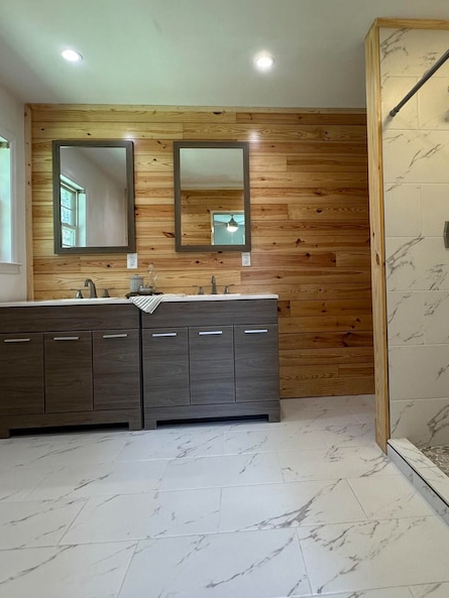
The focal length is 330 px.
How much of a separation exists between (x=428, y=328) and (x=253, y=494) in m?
1.31

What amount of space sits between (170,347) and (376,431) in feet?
4.77

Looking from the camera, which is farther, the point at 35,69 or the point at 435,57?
the point at 35,69

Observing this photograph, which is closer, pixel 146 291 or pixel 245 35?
pixel 245 35

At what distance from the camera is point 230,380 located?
2.37 m

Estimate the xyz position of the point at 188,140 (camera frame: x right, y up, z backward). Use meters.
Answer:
(-0.29, 1.38, -2.77)

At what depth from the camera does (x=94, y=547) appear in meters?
1.38

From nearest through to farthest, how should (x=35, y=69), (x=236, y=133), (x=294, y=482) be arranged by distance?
1. (x=294, y=482)
2. (x=35, y=69)
3. (x=236, y=133)

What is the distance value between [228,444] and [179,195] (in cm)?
197

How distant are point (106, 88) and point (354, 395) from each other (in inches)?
127

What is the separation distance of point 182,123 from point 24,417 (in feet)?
8.26

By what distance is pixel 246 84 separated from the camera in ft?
7.81

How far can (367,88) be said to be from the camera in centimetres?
181

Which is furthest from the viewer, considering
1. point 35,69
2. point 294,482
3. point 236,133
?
point 236,133

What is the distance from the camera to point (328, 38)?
6.08 ft

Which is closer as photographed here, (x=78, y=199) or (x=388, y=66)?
(x=388, y=66)

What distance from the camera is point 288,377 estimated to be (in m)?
2.84

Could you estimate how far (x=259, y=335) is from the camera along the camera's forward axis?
2.37 metres

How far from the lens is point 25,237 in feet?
9.28

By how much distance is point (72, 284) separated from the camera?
2.90 m

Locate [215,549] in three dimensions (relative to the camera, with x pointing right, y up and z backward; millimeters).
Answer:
(-19, -927, -1297)

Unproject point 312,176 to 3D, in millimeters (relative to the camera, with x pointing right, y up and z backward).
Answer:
(796, 1095, -2747)

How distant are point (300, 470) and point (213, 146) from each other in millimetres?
2493
